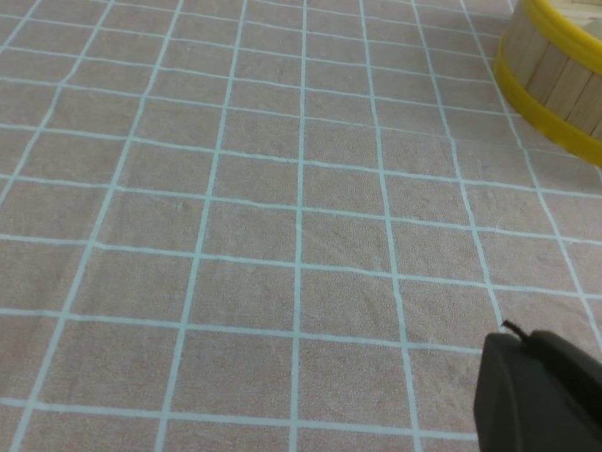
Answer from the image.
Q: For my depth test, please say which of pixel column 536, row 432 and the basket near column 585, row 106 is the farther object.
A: the basket near column 585, row 106
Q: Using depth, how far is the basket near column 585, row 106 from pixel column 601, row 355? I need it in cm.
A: 16.8 centimetres
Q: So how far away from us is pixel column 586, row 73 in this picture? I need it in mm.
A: 345 millimetres
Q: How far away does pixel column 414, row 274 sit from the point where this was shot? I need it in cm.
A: 27.7 centimetres
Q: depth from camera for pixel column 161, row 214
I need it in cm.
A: 28.1 centimetres
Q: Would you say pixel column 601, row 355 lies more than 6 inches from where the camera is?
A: yes
